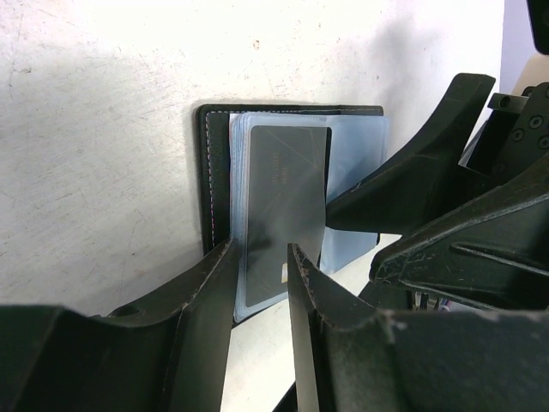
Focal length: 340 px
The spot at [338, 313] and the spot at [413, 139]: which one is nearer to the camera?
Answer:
spot at [338, 313]
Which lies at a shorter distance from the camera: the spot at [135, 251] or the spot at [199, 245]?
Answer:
spot at [135, 251]
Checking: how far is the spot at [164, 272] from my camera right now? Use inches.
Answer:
5.3
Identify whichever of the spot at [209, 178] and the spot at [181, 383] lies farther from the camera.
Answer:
spot at [209, 178]
